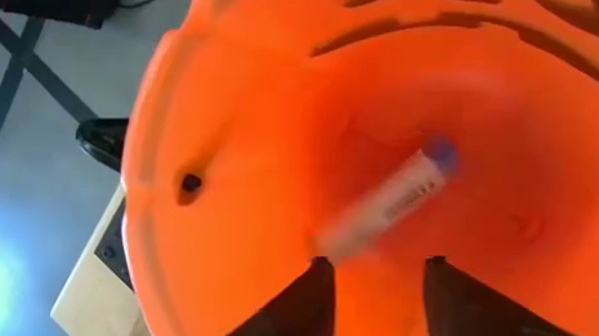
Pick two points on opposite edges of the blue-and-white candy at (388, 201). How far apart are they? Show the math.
Real size ≈ 2.1 cm
Endpoints: (378, 188), (403, 218)
Size in the image = √((403 - 378)² + (218 - 188)²) = 39 px
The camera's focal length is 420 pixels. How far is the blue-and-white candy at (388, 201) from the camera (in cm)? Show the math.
Depth = focal length × real size / size in the image = 420 × 2.1 / 39 = 22.6 cm
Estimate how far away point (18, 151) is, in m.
1.517
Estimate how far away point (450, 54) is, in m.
0.202
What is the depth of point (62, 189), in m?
1.488
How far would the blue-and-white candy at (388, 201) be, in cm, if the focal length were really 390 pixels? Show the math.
Depth = focal length × real size / size in the image = 390 × 2.1 / 39 = 21.0 cm
